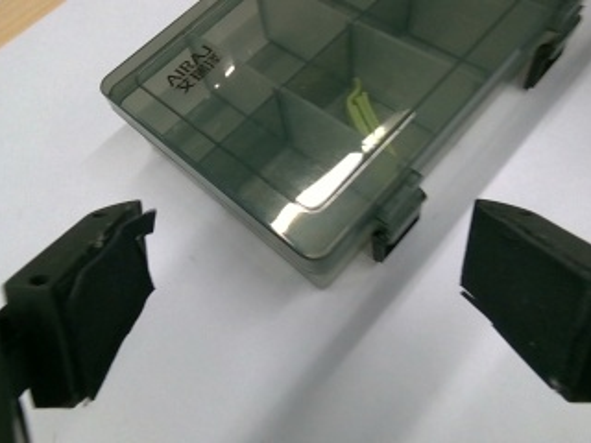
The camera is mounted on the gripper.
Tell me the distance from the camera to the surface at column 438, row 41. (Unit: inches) Approximately 8.6 in.
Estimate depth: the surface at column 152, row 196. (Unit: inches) Around 8.1 in.
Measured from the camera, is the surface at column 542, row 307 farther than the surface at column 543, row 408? no
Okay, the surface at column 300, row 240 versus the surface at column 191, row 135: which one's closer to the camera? That's the surface at column 300, row 240.
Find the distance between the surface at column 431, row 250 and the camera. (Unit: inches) 6.9 in.
